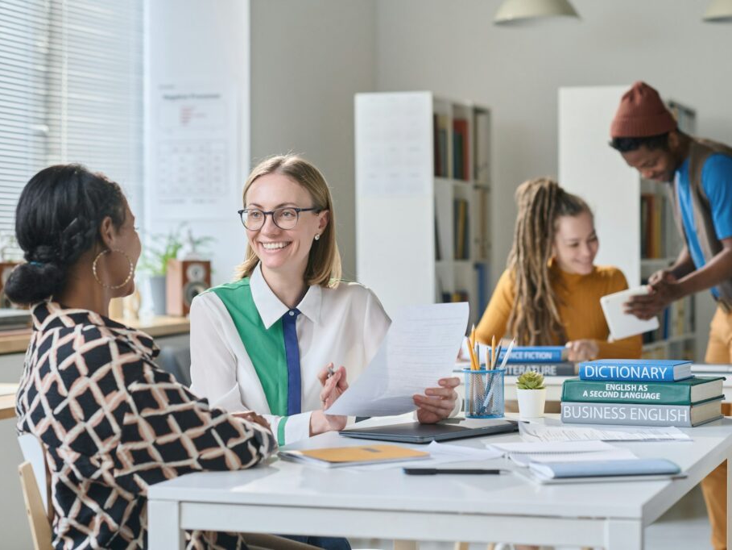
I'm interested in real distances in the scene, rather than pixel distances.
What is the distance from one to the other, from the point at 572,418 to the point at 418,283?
10.9 feet

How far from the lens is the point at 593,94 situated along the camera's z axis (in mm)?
5177

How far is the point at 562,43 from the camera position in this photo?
239 inches

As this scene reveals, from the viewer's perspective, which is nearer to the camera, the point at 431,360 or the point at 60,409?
the point at 60,409

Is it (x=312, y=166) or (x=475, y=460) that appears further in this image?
(x=312, y=166)

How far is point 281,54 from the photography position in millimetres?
5418

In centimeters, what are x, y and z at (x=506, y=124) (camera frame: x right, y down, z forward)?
(83, -89, 619)

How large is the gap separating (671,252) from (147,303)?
2756 millimetres

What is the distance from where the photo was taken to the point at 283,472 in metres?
1.45

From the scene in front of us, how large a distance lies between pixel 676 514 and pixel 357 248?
78.4 inches

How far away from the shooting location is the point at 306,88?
224 inches

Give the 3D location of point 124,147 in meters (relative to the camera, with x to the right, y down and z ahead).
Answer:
(-1.16, -0.62, 5.08)

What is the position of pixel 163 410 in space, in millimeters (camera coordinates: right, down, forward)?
(-273, 182, 1424)

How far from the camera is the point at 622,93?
511 cm

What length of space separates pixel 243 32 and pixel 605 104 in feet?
5.94

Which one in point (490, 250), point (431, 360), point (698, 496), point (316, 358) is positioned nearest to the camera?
point (431, 360)

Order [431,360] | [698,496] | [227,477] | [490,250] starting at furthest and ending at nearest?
[490,250] → [698,496] → [431,360] → [227,477]

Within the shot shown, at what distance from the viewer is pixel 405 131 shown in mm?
5240

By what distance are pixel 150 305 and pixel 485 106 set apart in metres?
2.36

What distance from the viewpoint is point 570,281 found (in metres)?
3.48

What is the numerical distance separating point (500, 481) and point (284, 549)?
0.62 meters

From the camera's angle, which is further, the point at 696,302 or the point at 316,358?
the point at 696,302

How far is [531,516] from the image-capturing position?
1.24 m
